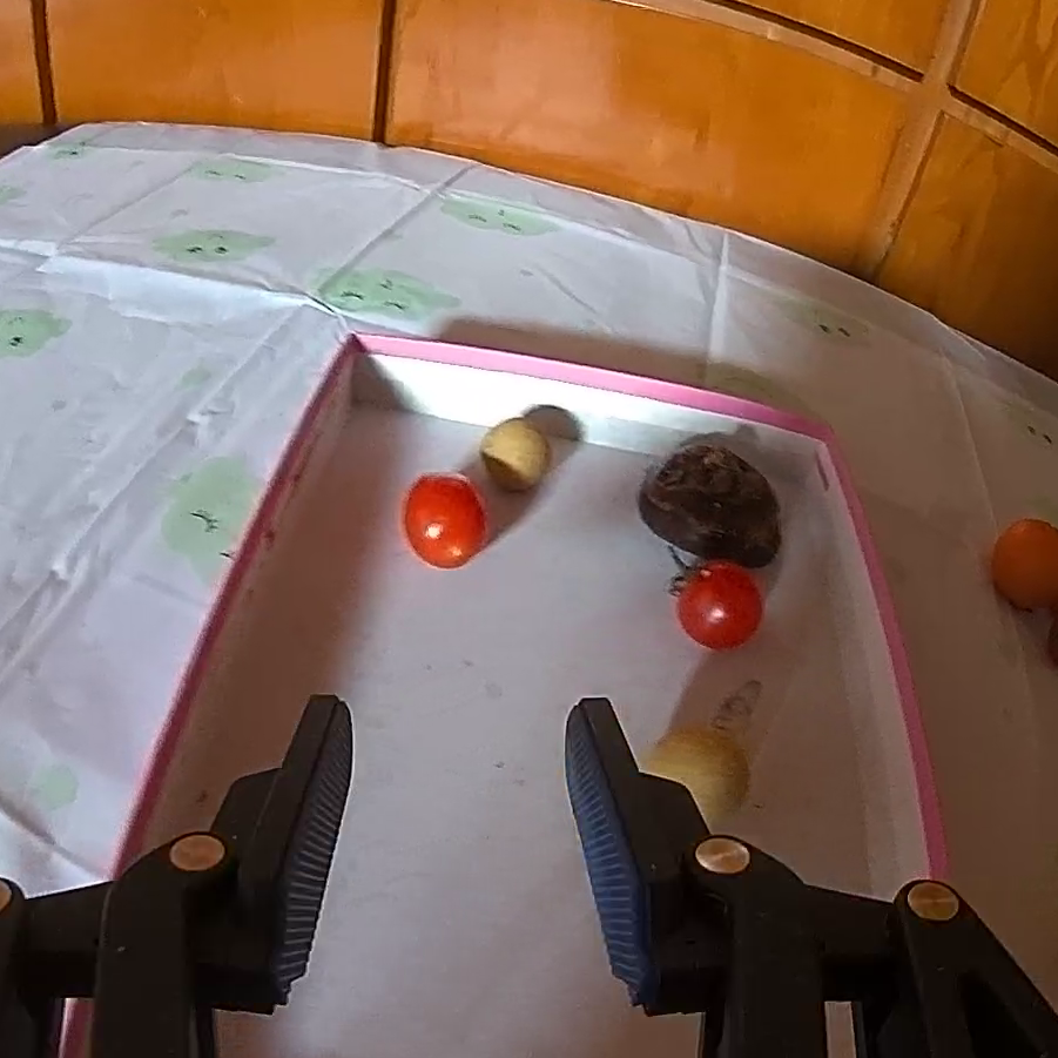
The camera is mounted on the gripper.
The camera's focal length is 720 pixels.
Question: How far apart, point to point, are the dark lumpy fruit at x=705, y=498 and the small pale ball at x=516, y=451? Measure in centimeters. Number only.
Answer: 6.3

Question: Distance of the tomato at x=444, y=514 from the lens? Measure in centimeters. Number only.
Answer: 20.6

